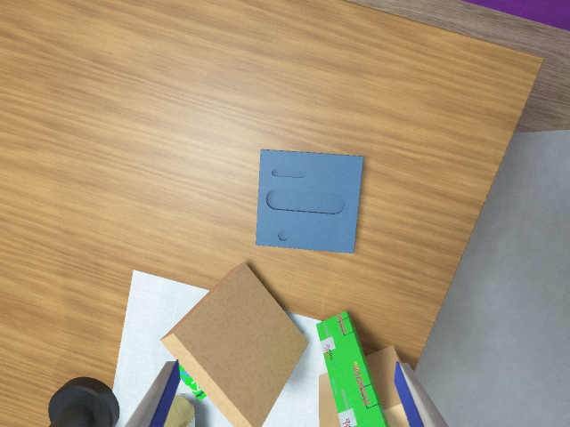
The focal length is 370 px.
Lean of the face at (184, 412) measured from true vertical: 0°
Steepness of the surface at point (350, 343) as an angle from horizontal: 63°
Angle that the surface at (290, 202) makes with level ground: 0°
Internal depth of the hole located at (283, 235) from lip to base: 0.4 cm
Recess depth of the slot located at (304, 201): 0.6 cm
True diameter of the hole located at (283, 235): 1.2 cm
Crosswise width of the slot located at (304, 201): 2.4 cm
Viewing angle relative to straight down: 12°
